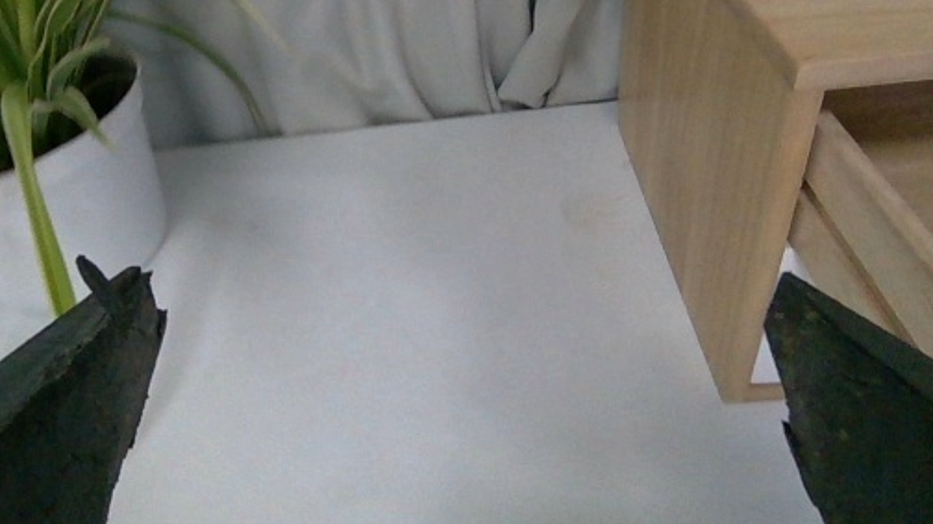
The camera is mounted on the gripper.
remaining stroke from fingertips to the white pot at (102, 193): 0.325 m.
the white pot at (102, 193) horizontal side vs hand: Left.
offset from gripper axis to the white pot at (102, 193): 0.190 m to the left, 0.188 m down.
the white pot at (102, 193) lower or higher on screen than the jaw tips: Higher.
